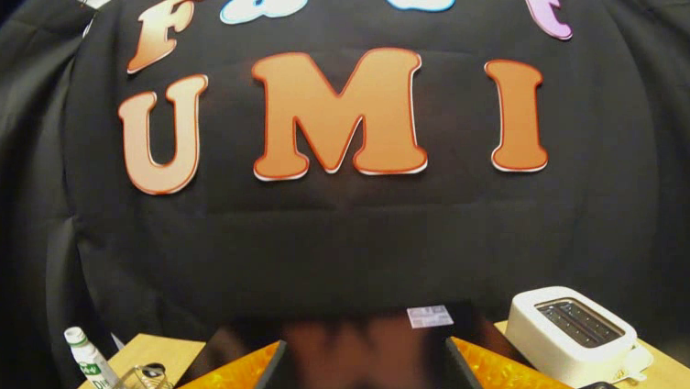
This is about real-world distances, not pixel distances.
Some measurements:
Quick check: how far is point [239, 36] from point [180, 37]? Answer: 18.7cm
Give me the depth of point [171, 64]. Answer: 60.0cm
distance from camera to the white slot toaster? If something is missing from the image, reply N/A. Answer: 24.0cm
